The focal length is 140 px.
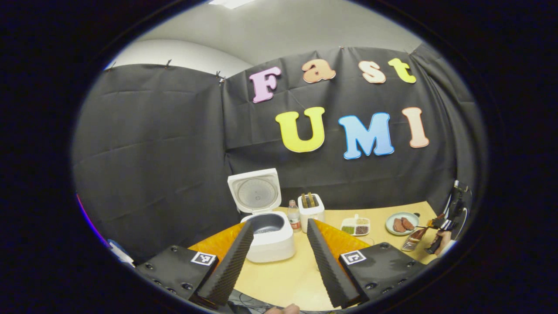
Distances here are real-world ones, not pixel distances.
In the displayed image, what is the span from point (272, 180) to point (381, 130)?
0.808 m

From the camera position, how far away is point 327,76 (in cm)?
82.8

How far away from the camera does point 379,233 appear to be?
1.630 ft

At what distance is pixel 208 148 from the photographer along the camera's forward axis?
3.564 feet

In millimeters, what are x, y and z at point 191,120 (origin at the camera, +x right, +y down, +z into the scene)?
(-734, -361, 937)

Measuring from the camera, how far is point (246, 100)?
1.158 meters

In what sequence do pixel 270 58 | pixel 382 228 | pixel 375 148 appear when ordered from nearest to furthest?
1. pixel 382 228
2. pixel 375 148
3. pixel 270 58

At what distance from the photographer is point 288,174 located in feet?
3.559

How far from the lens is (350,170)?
2.935ft

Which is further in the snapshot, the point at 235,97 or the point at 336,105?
the point at 235,97

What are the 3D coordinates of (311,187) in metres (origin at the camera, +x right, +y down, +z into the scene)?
(0.242, 0.250, 1.037)

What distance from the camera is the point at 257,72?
1073mm

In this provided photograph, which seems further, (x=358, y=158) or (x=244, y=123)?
(x=244, y=123)

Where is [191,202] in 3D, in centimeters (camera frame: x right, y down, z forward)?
(-66.8, 37.0, 84.9)

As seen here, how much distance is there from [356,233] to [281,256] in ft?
1.342

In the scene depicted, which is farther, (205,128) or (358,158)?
(205,128)

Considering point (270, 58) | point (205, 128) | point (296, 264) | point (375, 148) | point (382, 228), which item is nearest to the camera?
point (296, 264)

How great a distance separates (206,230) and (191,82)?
4.864ft

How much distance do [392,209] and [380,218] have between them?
14.0cm

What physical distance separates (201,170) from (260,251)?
0.838 metres

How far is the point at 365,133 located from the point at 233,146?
3.588 ft

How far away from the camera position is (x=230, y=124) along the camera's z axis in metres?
1.245

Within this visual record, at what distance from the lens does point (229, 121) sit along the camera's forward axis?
1.249 metres
